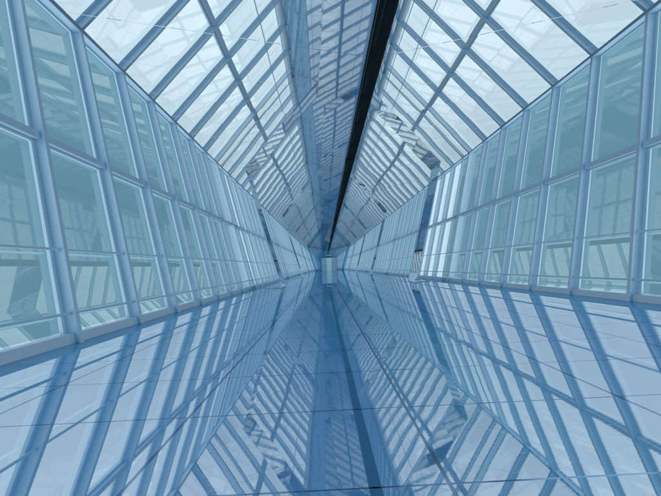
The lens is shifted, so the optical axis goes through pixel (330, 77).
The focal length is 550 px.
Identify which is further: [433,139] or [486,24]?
[433,139]

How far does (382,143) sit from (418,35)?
24.2ft

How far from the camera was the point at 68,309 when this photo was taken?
5.76 m

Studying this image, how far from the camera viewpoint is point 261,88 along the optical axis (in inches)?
414

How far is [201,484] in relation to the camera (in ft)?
5.69

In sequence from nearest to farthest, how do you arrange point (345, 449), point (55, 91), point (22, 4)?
point (345, 449), point (22, 4), point (55, 91)

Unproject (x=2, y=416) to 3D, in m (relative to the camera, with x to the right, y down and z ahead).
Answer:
(-1.62, 1.67, 2.70)

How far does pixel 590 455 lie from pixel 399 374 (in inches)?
64.7

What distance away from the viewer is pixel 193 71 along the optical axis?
10126 millimetres

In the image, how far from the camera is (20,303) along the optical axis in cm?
2784

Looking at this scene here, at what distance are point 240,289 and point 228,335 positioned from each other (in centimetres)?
1210

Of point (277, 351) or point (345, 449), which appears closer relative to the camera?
point (345, 449)

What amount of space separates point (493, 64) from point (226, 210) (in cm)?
1289

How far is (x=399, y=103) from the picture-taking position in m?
11.0

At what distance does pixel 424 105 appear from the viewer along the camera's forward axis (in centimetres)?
1170

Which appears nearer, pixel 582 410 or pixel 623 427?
pixel 623 427

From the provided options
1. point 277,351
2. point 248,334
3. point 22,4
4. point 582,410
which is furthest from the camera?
point 22,4

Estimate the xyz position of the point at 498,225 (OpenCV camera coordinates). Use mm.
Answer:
(9406, 8245, 30571)

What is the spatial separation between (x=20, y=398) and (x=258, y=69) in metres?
6.66

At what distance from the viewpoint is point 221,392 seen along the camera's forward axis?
304 cm

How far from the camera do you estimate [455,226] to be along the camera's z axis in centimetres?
3578

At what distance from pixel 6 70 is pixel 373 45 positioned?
36.5 meters

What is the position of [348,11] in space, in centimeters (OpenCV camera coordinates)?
(23, -82, 682)
